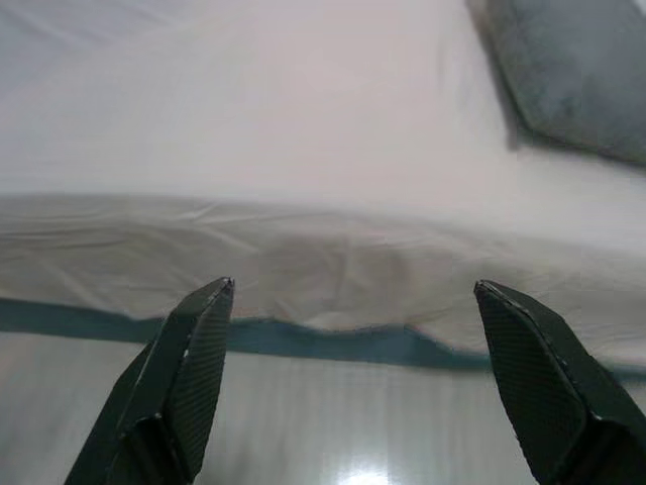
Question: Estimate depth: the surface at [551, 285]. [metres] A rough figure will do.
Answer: 0.45 metres

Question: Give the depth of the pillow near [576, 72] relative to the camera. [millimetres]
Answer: 413 millimetres

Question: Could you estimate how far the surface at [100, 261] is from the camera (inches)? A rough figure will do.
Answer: 19 inches

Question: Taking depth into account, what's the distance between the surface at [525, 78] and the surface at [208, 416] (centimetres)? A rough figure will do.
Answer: 48 centimetres

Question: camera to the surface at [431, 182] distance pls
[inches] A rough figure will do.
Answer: 18 inches

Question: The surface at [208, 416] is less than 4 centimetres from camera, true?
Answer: no

